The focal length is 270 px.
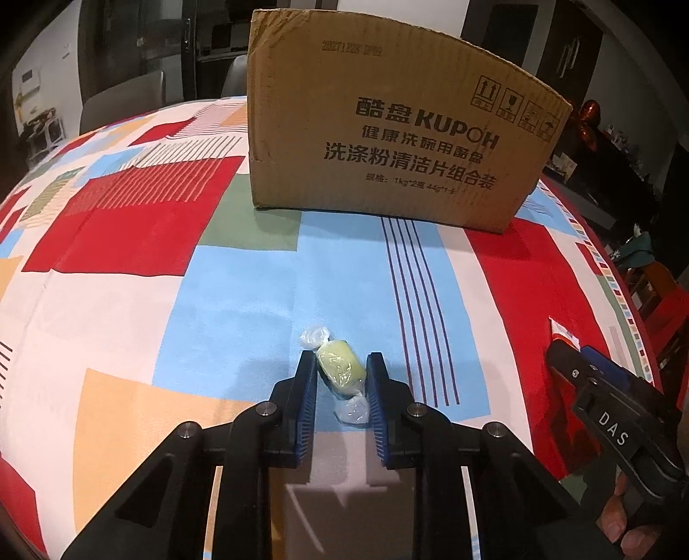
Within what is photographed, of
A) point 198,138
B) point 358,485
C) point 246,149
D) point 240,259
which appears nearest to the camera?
point 358,485

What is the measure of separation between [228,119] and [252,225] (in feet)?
0.995

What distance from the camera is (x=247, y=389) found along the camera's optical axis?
11.6cm

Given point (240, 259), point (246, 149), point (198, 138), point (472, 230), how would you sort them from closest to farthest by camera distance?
point (240, 259)
point (472, 230)
point (246, 149)
point (198, 138)

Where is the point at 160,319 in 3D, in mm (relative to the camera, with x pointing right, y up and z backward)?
(-105, -16, -128)

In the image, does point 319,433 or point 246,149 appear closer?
point 319,433

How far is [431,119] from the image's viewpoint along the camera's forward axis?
13.4 cm

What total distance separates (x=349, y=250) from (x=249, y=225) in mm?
76

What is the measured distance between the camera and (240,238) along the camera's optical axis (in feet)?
0.568

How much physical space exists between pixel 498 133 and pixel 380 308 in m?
0.149

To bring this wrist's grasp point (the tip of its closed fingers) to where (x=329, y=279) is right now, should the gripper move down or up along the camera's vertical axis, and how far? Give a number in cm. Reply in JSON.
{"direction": "up", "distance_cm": 4.3}

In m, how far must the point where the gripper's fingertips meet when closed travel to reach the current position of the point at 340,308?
0.033

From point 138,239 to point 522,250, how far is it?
34.6cm

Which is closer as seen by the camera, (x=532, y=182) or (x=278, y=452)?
(x=278, y=452)

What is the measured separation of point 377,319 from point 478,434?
0.299ft

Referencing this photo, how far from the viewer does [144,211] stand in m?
0.182

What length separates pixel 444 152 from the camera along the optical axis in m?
0.154

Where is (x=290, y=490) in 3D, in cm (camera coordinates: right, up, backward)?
(-2.2, -8.6, -9.0)

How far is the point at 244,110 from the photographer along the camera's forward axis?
371 mm

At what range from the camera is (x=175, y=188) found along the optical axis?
20.7cm

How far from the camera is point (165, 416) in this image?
0.322 ft

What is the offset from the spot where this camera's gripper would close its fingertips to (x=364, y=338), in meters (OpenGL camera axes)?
(0.013, 0.010, -0.011)

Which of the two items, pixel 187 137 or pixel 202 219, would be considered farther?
pixel 187 137

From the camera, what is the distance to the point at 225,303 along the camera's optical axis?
5.57 inches

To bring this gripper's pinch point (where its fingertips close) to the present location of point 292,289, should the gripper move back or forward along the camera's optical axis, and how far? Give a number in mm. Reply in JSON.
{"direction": "forward", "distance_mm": 23}

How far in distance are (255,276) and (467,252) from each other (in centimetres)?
16.2

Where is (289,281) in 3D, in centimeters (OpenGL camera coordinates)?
(-3.1, 0.7, -15.7)
